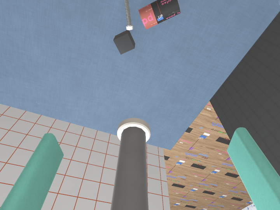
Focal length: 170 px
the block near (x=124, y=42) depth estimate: 302 mm
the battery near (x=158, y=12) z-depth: 269 mm
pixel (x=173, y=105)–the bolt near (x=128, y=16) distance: 223 mm
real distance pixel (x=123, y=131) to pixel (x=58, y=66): 213 mm
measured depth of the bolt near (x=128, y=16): 293 mm
